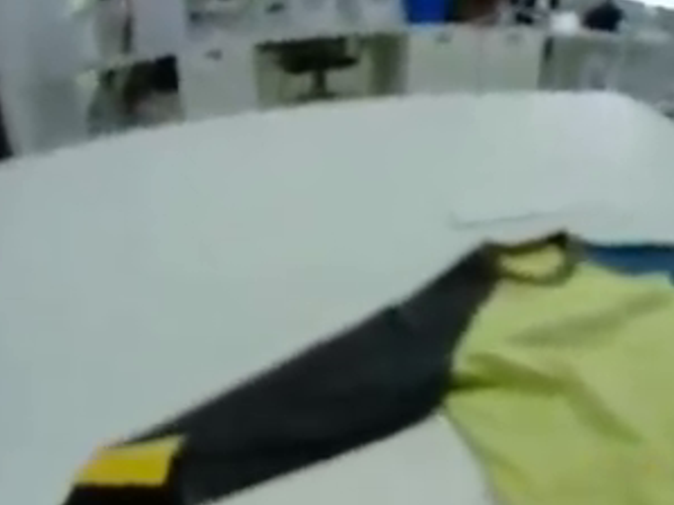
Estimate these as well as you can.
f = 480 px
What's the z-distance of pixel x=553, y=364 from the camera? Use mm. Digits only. 396
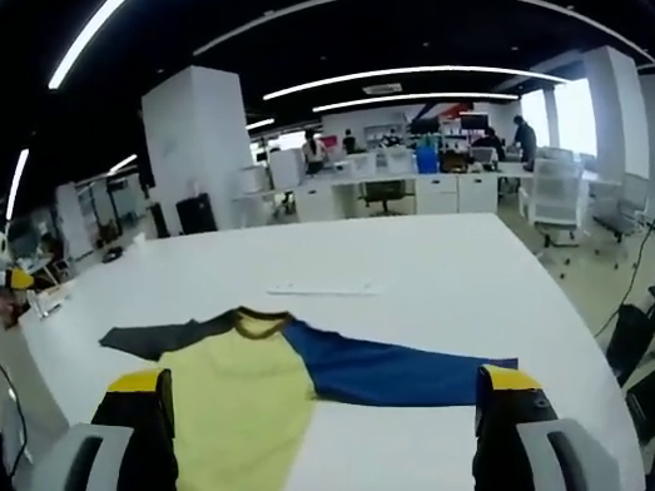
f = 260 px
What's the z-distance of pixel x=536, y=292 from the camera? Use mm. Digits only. 444
